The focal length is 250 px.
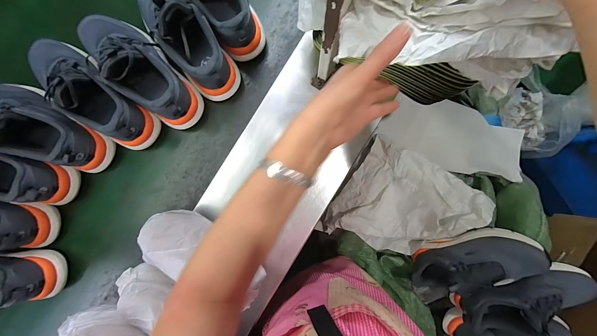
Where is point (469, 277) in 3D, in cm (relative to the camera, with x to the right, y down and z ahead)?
(40.4, 25.9, 59.5)

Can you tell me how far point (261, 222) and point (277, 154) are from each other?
7.0 cm

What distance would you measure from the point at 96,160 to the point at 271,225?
18.76 inches

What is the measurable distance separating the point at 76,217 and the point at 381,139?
77.4 centimetres

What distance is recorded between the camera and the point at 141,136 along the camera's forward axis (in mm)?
514

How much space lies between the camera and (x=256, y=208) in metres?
0.254

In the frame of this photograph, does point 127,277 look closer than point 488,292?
Yes

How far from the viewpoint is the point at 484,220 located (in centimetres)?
58.4

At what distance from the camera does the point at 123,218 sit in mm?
589

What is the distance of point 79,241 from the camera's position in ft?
1.913

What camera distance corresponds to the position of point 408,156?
0.667 meters

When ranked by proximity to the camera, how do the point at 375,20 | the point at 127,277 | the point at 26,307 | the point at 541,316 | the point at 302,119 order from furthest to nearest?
the point at 26,307 > the point at 541,316 > the point at 127,277 > the point at 375,20 > the point at 302,119

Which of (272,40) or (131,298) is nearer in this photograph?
(131,298)

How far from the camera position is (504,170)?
70.8 cm

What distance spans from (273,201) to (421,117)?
0.612 metres

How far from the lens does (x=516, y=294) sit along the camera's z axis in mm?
576

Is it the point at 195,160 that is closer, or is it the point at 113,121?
the point at 113,121

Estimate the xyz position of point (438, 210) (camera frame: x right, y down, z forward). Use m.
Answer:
(0.364, 0.112, 0.655)

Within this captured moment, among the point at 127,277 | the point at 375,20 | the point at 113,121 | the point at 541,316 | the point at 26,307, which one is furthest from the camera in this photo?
the point at 26,307

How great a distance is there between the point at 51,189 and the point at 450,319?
997 millimetres

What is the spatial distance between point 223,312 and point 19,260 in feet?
1.961

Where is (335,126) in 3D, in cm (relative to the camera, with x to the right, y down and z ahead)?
(3.6, -4.1, 24.5)

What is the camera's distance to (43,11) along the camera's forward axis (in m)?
0.592
